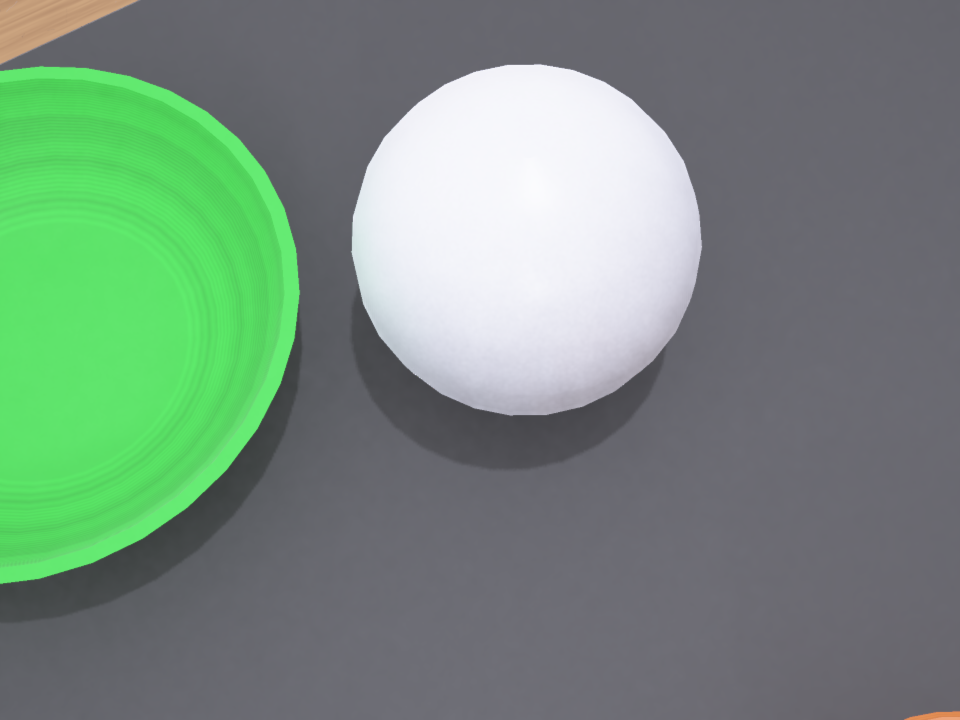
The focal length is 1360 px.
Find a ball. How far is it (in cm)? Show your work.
Position in the image: (526, 239)
Edge pixels: (403, 117), (649, 363)
Span in pixels = √((649 - 403)² + (363 - 117)²) = 348 px
Actual span ≈ 6.5 cm
Depth = focal length × actual span / span in pixels = 1360 × 6.5 / 348 = 25.4 cm
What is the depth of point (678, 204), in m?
0.247
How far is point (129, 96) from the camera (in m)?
0.294
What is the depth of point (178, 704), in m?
0.267
